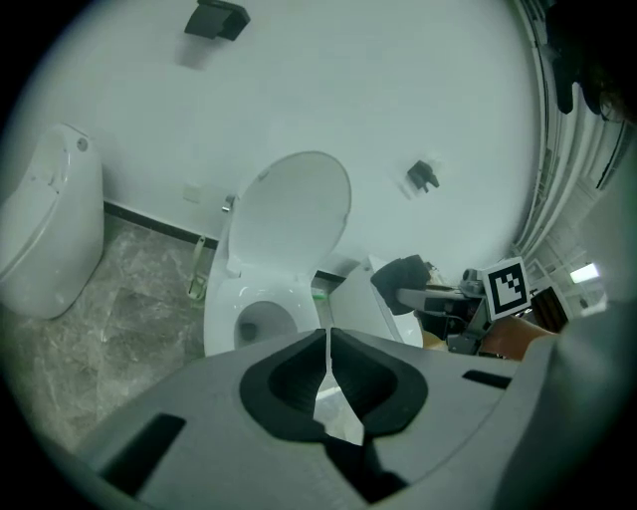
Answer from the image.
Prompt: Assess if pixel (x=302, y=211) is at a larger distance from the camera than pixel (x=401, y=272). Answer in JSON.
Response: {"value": true}

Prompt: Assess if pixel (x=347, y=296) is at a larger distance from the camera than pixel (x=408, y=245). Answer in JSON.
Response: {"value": false}

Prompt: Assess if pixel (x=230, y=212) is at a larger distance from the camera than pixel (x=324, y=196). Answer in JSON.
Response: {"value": false}

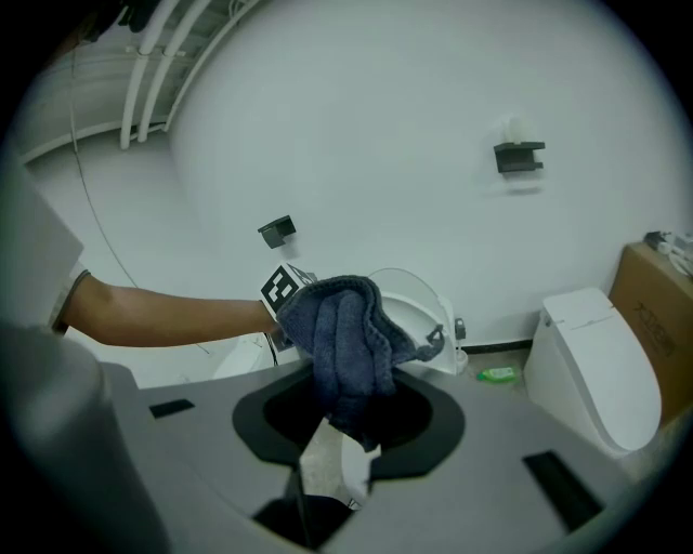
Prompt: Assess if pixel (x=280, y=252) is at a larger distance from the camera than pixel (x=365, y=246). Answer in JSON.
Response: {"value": true}

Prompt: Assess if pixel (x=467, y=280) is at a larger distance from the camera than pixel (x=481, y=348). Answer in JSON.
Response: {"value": false}

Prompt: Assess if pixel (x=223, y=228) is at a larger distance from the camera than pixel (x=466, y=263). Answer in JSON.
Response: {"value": true}

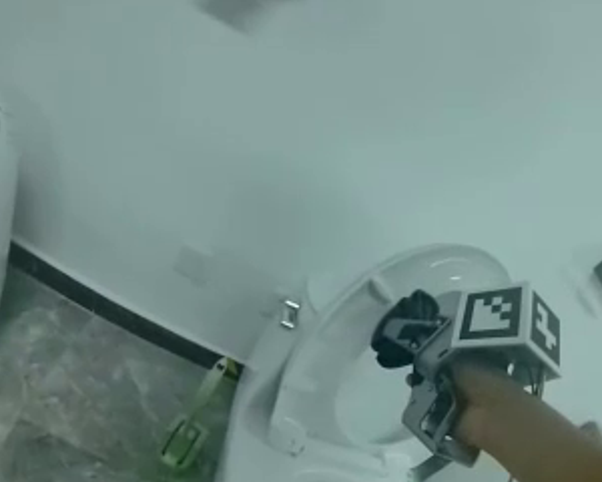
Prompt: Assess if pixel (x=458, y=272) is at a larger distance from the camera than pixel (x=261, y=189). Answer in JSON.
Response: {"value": false}

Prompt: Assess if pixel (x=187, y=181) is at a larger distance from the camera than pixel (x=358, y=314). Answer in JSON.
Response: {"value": true}

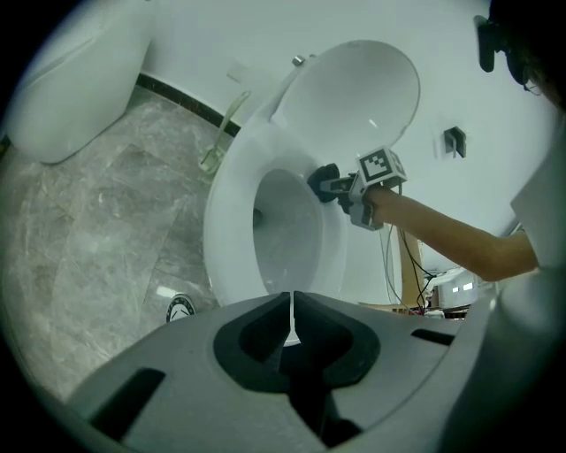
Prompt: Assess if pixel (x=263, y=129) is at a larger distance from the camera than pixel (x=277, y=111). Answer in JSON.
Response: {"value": false}

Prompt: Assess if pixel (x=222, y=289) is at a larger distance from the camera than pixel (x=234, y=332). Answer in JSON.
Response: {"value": true}

